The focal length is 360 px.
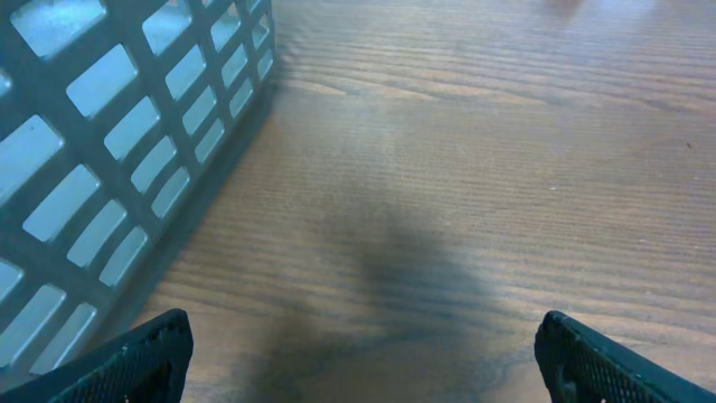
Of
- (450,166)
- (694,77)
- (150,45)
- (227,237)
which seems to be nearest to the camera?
(150,45)

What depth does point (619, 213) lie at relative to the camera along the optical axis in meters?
0.233

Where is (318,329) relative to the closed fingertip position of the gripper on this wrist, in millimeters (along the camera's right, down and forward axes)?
(-21, 34, 98)

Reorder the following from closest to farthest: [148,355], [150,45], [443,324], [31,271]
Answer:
[148,355], [31,271], [150,45], [443,324]

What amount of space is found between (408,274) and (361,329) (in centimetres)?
4.1

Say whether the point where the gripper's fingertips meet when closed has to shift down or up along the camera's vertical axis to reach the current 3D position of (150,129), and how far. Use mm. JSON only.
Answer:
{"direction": "up", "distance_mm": 63}

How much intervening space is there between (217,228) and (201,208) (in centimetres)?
1.7

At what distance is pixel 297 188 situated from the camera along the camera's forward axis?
244mm

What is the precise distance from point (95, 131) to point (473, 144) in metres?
0.225

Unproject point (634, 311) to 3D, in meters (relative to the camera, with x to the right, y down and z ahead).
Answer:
(0.151, 0.060, 0.198)

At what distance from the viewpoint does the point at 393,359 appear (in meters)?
0.185

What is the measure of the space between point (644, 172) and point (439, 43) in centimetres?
19.7

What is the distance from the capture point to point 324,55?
326 millimetres

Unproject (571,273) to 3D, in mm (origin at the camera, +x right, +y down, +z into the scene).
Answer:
(123, 42, 210)

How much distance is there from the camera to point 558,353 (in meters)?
0.085

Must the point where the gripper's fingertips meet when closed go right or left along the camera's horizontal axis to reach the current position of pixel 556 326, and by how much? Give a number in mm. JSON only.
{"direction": "right", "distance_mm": 48}

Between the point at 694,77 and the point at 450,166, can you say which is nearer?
the point at 450,166

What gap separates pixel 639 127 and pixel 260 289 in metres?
0.298

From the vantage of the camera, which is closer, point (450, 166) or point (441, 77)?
point (450, 166)

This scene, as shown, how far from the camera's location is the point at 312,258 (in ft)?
0.708

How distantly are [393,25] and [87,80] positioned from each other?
29.6cm

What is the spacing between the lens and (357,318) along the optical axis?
197mm

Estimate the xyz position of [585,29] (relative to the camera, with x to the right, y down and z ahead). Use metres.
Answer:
(0.217, -0.166, 0.347)

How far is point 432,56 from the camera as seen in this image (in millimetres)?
324

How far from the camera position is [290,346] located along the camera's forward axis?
189 mm

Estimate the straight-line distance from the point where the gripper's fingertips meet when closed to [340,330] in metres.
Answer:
0.104

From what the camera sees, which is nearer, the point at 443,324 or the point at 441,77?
the point at 443,324
